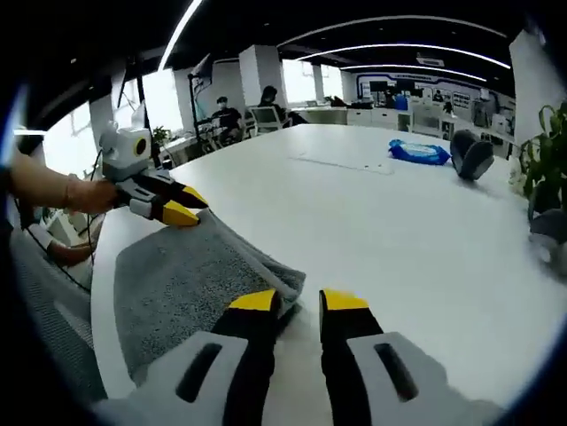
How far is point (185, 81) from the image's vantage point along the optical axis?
10.647 ft

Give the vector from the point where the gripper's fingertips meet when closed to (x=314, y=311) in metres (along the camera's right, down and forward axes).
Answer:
(0.007, 0.032, 0.012)

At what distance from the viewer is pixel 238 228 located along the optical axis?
0.840 ft

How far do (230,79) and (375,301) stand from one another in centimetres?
537.8

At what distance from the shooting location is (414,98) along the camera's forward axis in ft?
7.341

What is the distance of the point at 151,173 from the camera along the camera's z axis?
0.225 meters

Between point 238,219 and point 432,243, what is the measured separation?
0.270 m

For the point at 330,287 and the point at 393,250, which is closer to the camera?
the point at 330,287

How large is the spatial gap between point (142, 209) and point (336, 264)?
23.6cm

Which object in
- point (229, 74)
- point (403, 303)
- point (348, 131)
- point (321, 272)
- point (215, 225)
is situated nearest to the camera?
point (403, 303)

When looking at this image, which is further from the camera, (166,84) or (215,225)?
(166,84)

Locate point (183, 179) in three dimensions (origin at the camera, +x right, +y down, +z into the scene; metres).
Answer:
(-0.338, -0.084, 0.501)

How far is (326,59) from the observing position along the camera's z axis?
16.770ft

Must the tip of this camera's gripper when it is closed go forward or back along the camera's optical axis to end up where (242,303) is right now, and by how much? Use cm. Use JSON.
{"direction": "back", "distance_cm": 4.2}

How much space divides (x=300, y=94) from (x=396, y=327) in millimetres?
6247

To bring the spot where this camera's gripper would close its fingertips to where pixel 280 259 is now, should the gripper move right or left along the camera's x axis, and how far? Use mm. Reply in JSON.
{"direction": "left", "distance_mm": 26}

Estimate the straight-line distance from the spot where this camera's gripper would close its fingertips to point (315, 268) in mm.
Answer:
56

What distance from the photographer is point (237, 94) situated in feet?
13.710

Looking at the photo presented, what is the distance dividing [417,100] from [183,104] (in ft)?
16.122

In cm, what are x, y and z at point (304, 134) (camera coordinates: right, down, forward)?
(4.8, -32.4, 79.5)

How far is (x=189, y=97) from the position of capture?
3488 millimetres

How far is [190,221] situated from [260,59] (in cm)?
479.7

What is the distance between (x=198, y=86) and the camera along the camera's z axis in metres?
1.496

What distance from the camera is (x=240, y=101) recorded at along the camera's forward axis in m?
4.298

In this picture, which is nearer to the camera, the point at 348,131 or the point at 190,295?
the point at 190,295

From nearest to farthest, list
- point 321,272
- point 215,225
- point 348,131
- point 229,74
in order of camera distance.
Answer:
point 321,272
point 215,225
point 348,131
point 229,74

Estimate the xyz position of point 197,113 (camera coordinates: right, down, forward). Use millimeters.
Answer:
(-1013, -983, 1597)
